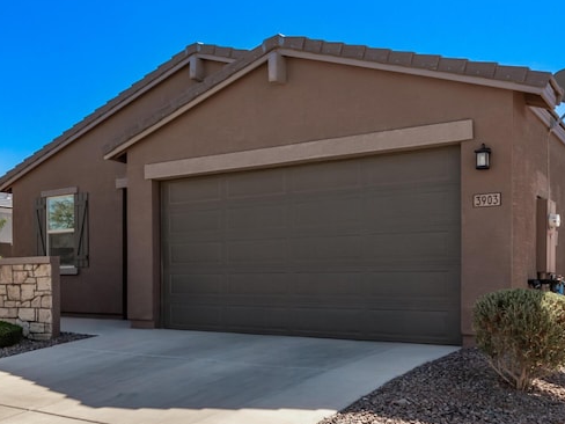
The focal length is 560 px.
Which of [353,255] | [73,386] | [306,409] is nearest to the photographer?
[306,409]

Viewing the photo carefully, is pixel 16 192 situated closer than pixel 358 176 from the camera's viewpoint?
No

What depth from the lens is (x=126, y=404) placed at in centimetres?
565

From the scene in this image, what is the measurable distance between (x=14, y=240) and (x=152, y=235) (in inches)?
247

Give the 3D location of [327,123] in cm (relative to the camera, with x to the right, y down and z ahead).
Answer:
(69, -136, 868)

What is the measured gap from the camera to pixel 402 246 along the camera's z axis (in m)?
8.06

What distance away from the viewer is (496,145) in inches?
288

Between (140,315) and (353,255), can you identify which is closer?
(353,255)

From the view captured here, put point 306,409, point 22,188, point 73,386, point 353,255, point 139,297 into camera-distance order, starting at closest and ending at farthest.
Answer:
point 306,409 < point 73,386 < point 353,255 < point 139,297 < point 22,188

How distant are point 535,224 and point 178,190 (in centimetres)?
609

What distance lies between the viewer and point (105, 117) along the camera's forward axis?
13425mm

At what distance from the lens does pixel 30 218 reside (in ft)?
47.3

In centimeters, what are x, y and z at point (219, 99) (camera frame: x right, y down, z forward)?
(-109, -195, 986)

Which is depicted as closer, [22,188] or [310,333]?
[310,333]

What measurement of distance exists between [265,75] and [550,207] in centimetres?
502

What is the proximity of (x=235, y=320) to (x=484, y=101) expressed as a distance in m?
5.30

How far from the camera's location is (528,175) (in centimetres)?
781

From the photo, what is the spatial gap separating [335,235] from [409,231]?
1.19 meters

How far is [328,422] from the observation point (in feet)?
15.1

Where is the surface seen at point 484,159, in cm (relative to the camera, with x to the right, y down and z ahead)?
(262, -68, 726)

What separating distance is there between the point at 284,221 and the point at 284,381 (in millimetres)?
3536

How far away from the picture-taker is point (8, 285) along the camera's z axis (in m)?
10.2

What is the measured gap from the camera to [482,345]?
546 cm
